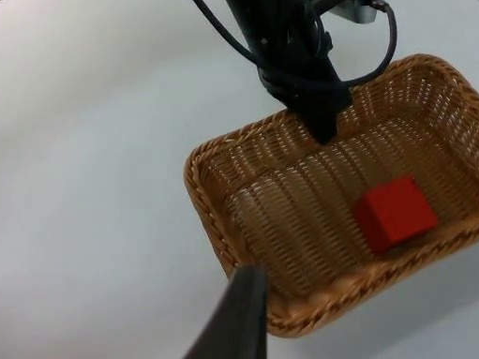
Question: What's the range from the camera to the cube @ x=395, y=212? [cm] Tell me briefly.
Answer: Looks like 50 cm.

Question: What's the range from the camera to the basket @ x=199, y=186? [cm] Tell me briefly.
Answer: Looks like 51 cm.

Question: 4.3 cm of clearance, enough for the cube @ x=395, y=212?
Answer: no

